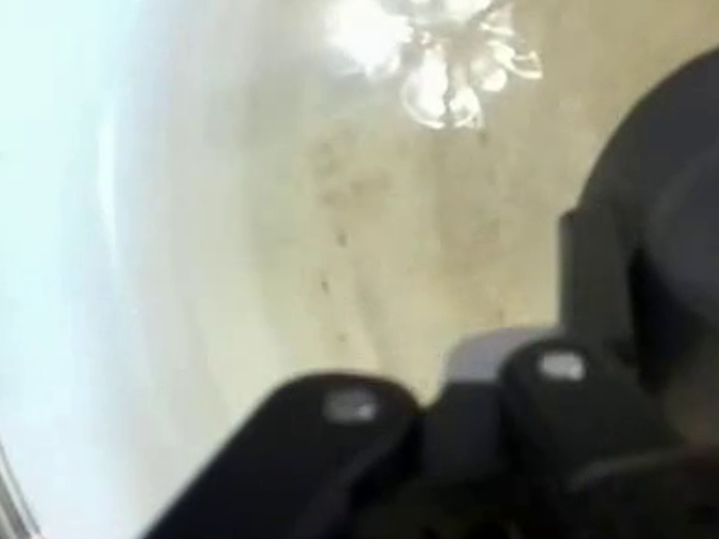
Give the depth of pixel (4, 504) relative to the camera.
22.7 centimeters
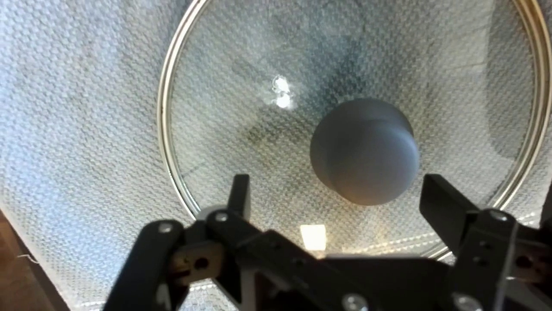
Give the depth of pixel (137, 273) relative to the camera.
8.7 centimeters
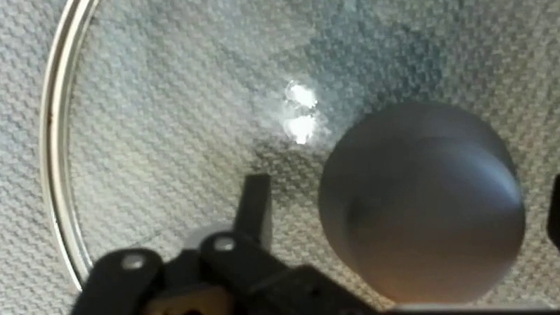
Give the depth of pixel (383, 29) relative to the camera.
17.9 centimeters
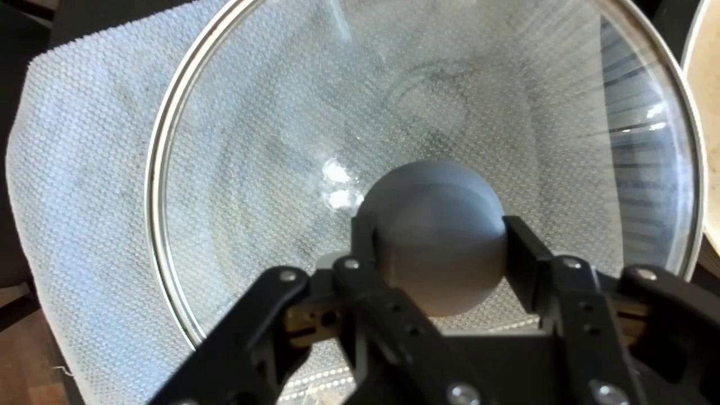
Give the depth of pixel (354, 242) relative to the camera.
14.2 centimeters
